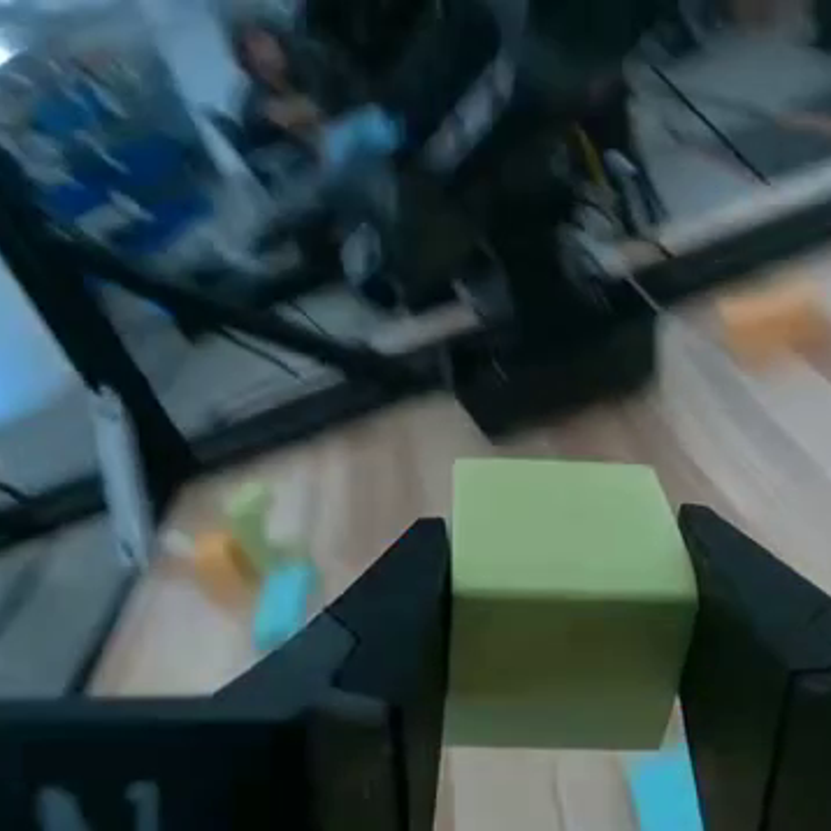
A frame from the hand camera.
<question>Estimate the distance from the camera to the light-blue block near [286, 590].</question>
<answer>The light-blue block near [286, 590] sits 457 mm from the camera.</answer>
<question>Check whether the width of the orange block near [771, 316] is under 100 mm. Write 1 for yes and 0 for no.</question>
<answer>1</answer>
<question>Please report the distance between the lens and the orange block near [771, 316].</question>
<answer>The photo places the orange block near [771, 316] at a depth of 510 mm.</answer>
